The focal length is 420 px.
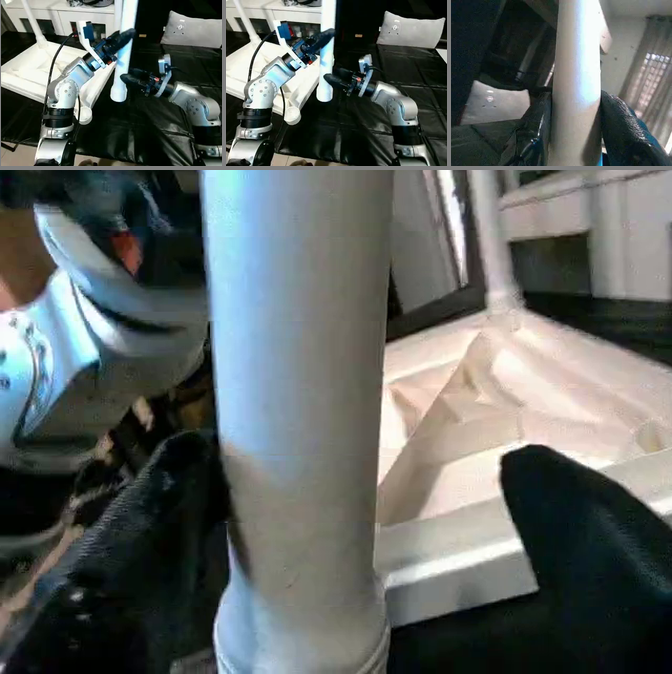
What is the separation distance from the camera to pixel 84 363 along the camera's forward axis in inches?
6.35

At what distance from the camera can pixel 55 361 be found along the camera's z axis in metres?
0.166

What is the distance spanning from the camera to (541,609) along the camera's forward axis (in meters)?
0.252

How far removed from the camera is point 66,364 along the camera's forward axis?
6.47 inches

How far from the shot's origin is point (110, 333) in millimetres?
155
